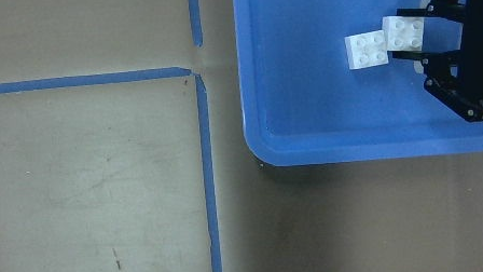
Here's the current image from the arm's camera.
In reality, the white block at <367, 51> is 35 millimeters wide.
Looking through the camera, the white block at <367, 51> is about 471 millimeters away.
